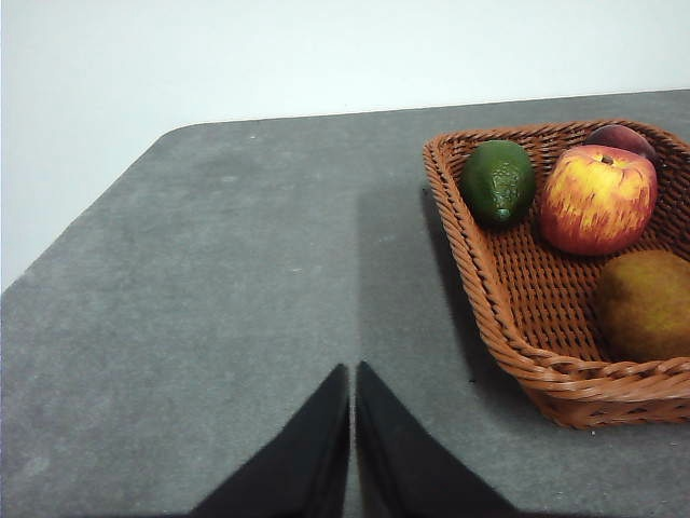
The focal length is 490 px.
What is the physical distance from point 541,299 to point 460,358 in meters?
0.070

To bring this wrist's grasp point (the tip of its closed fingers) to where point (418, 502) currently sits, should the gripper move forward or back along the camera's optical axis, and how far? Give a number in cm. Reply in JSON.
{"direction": "back", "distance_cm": 5.5}

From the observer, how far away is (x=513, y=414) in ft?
0.812

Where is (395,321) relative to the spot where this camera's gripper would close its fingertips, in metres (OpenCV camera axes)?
(0.026, 0.010, 0.190)

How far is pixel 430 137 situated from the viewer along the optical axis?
1.972 feet

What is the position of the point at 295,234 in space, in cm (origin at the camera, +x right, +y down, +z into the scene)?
(-4.9, -2.1, 41.6)

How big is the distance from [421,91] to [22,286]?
21.03 inches

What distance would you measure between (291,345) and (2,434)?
158 mm

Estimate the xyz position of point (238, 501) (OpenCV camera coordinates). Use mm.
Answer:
(-16, 34, 70)

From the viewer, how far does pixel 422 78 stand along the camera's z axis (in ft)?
2.226

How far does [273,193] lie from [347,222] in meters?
0.102

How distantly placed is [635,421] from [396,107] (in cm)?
56.0

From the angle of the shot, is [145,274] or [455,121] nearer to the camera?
[145,274]

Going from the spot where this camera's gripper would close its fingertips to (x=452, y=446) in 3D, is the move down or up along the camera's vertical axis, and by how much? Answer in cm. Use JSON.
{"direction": "down", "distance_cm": 5.9}

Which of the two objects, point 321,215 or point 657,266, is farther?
point 321,215

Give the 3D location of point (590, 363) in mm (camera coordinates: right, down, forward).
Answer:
(92, 40, 192)

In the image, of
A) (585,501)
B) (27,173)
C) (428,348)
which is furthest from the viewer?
(27,173)

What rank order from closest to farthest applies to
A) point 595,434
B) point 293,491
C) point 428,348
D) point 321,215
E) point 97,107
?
point 293,491 → point 595,434 → point 428,348 → point 321,215 → point 97,107

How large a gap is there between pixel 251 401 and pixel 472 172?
0.228 m

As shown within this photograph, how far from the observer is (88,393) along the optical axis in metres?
0.279

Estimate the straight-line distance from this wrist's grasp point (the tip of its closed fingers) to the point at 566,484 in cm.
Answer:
14.8

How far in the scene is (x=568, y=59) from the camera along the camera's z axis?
672 millimetres

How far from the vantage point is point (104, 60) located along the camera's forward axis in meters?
0.658

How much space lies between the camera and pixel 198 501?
220 millimetres

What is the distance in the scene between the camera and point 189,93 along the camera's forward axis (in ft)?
2.237

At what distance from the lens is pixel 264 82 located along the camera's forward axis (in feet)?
2.216

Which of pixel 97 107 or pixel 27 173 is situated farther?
pixel 27 173
